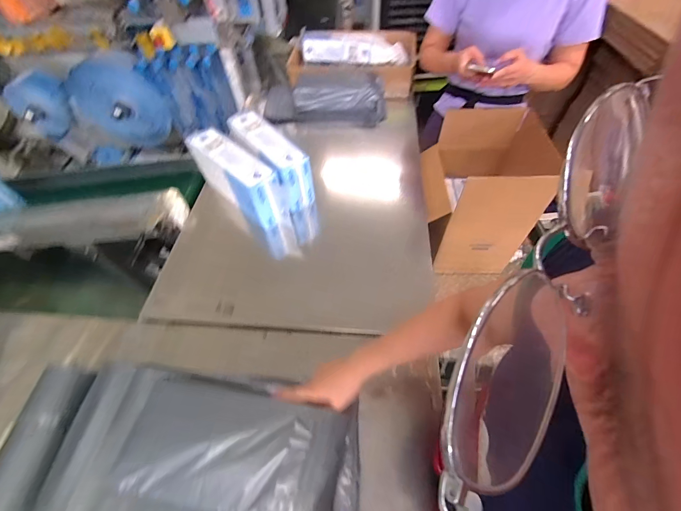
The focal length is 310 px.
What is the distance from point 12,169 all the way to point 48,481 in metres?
1.86

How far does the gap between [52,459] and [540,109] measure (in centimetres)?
220.6

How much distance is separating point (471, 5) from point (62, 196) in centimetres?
135.0

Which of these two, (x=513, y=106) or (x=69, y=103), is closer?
(x=513, y=106)

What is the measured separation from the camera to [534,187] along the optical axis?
819 mm

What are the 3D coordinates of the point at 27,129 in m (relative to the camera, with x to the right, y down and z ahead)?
(-1.619, -0.652, 1.615)

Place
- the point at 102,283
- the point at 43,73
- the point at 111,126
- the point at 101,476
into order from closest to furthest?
1. the point at 101,476
2. the point at 43,73
3. the point at 111,126
4. the point at 102,283

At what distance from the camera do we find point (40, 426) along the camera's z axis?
0.53m

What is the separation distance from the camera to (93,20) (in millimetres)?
1261

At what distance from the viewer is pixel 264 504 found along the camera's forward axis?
42.6 centimetres

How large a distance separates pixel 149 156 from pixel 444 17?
63.58 inches

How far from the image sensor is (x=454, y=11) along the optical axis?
0.89 meters

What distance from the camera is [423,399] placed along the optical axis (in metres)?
0.69

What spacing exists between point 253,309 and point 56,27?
4.653 feet

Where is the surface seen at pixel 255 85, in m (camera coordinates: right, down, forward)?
(-0.455, -0.910, 1.675)

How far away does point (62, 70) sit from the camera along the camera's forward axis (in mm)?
1350

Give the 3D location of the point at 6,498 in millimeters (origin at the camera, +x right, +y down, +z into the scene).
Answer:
(-487, 354, 455)

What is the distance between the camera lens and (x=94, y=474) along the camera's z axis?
48.4cm

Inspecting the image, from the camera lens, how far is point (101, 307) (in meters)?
1.77

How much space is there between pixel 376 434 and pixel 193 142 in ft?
2.85

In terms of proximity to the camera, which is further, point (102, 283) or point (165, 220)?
point (102, 283)

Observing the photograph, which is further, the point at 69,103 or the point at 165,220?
the point at 69,103

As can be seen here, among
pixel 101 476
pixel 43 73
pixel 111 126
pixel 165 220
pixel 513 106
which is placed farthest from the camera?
pixel 111 126
